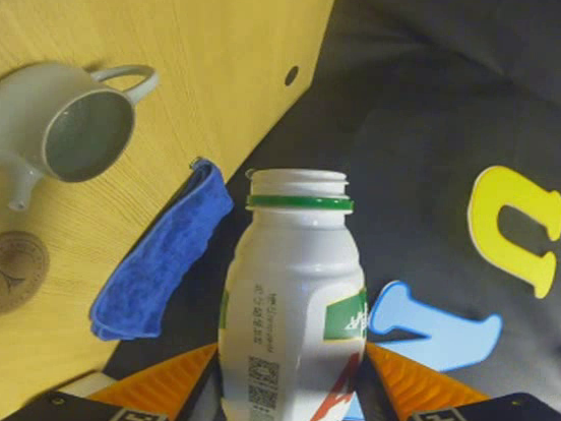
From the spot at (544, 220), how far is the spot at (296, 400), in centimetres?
71 cm

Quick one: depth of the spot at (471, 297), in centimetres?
51 cm

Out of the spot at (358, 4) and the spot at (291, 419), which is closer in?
the spot at (291, 419)

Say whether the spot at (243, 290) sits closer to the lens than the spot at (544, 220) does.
yes

